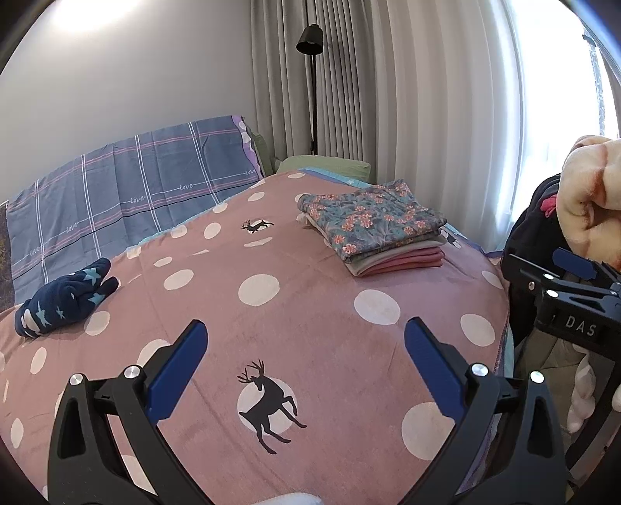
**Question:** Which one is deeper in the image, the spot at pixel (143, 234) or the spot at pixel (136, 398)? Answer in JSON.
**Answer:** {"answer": "spot at pixel (143, 234)"}

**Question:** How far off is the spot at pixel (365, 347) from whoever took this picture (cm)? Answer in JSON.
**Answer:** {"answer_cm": 27.8}

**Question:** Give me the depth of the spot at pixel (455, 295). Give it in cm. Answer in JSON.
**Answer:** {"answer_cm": 36.1}

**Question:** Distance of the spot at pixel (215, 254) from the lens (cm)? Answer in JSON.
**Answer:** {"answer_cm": 50.7}

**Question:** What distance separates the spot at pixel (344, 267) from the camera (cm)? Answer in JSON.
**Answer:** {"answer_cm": 40.6}

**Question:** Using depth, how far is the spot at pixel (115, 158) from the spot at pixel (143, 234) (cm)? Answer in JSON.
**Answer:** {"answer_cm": 43.3}

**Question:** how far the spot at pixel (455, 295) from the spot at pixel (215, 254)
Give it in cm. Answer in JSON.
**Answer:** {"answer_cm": 49.4}

